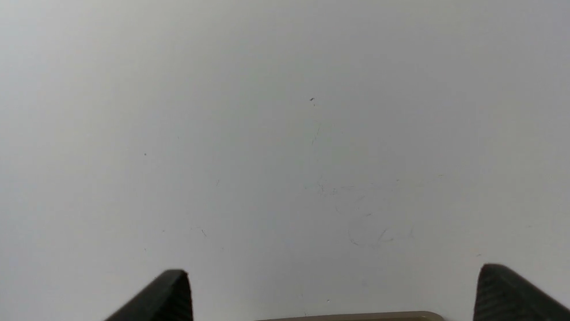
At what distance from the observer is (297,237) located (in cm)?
73.2

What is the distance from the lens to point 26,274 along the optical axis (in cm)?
91.5

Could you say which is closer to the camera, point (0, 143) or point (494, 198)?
point (494, 198)

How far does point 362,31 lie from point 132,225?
0.455 meters

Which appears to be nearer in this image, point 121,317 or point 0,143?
point 121,317

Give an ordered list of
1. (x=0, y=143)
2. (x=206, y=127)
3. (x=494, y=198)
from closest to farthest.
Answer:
1. (x=494, y=198)
2. (x=206, y=127)
3. (x=0, y=143)

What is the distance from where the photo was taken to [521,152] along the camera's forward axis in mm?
607

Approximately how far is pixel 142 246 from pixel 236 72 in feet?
1.047

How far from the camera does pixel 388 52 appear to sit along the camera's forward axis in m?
0.628

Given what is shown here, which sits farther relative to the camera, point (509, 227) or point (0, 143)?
point (0, 143)

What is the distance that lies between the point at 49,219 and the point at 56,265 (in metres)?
0.082

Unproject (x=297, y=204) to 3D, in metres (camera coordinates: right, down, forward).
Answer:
(0.017, 0.061, 0.720)

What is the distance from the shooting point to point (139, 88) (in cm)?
75.2

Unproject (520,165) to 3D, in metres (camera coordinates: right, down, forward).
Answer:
(0.282, 0.005, 0.611)

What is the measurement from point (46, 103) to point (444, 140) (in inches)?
22.92

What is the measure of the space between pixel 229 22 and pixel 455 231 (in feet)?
1.299

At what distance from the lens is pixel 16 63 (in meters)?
0.807

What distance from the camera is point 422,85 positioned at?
24.59 inches

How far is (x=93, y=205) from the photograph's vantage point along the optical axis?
83.2 centimetres

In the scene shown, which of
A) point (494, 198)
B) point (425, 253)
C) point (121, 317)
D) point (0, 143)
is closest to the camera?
point (121, 317)

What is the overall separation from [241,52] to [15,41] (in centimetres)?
35.5

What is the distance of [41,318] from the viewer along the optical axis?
93.0cm

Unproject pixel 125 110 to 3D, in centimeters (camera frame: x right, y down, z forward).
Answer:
(-22.9, -7.1, 76.9)
